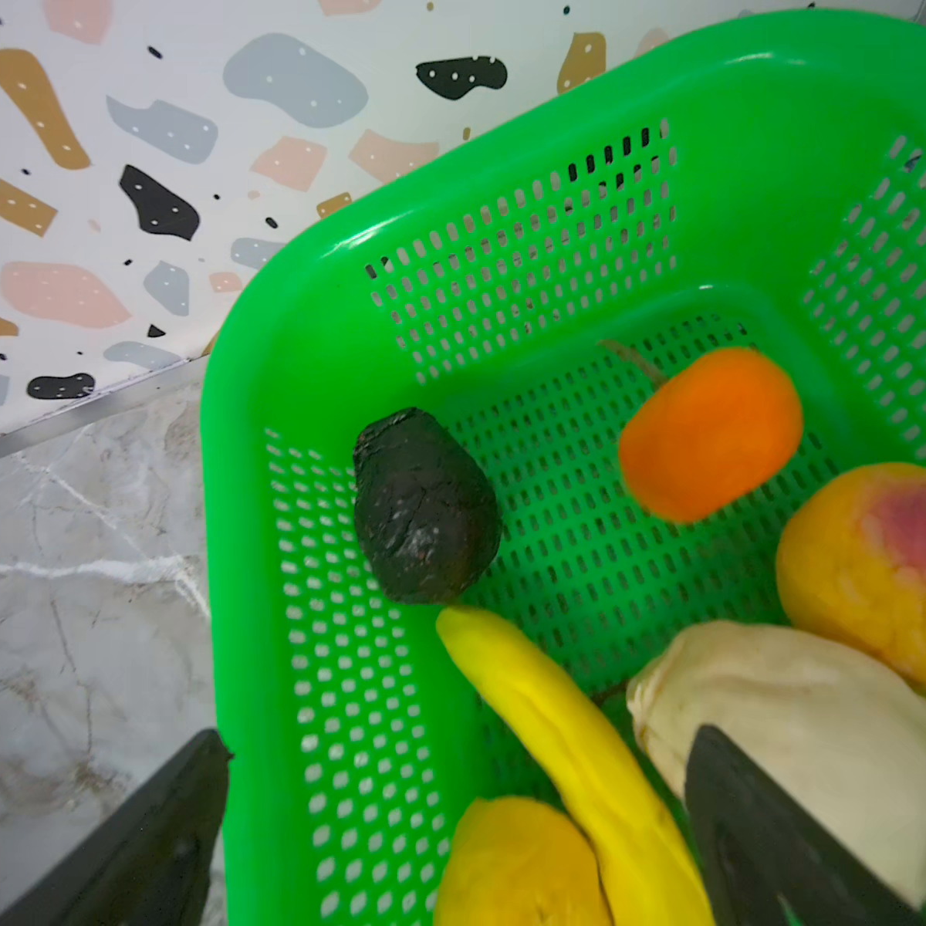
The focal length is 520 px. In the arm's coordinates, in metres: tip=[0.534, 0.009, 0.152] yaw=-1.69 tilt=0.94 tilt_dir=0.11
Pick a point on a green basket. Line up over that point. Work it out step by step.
Green basket: pixel (802, 187)
Spot straight below the gripper: (533, 737)
Gap right in the picture: about 0.117 m
Gap up in the picture: about 0.175 m
Picture right, in the arm's axes = (cos(yaw), sin(yaw)) = (cos(-1.69), sin(-1.69)) = (-0.119, -0.993)
Picture up, in the arm's axes = (-sin(yaw), cos(yaw)) = (0.993, -0.119)
Move = gap right * picture right + gap up * picture up = 0.117 * (-0.119, -0.993) + 0.175 * (0.993, -0.119) = (0.160, -0.137) m
New position = tip + move = (0.534, 0.009) + (0.160, -0.137) = (0.694, -0.128) m
Length of the move = sqrt(0.160^2 + (-0.137)^2) = 0.211 m
Already lined up (within 0.02 m)? 0.211 >= 0.02, so no
